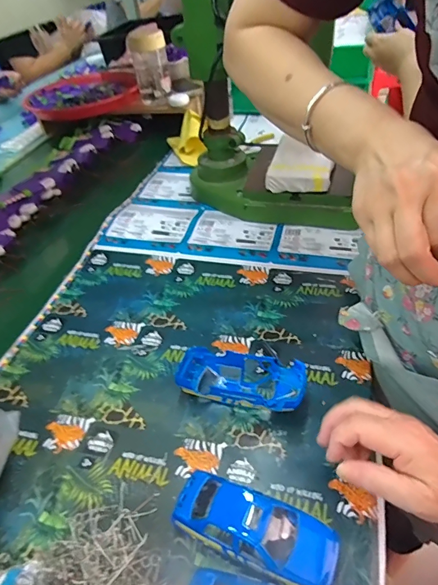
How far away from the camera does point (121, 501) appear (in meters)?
0.363

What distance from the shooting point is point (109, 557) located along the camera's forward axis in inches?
12.27

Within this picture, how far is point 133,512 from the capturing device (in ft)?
1.162

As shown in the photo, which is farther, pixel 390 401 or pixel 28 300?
pixel 28 300

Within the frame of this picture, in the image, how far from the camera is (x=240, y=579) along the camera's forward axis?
0.952 feet

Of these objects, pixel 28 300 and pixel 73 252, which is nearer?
pixel 28 300

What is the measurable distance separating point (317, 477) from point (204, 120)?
57.8 centimetres

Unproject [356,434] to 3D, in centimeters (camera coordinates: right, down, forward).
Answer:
(10.7, 11.0, 31.0)

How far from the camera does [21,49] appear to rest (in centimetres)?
172.0

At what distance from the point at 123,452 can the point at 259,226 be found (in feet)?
1.365

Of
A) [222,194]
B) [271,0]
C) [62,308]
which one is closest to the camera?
[271,0]

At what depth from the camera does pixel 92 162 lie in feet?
2.967

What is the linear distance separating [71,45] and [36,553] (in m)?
2.028

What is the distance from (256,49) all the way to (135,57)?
2.311ft

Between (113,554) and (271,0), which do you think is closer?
(113,554)

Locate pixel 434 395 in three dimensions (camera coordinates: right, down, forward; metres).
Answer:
(0.199, 0.094, 0.368)

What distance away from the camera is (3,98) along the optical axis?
1.394 m

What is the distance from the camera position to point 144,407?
43.7 centimetres

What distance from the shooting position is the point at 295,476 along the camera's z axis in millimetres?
364

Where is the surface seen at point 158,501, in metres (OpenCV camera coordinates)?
(-0.054, 0.187, 0.358)

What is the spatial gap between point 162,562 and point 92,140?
0.884 metres

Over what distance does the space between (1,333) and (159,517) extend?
0.365m

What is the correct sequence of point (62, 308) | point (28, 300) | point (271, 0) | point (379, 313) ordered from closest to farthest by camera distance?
point (271, 0) < point (379, 313) < point (62, 308) < point (28, 300)
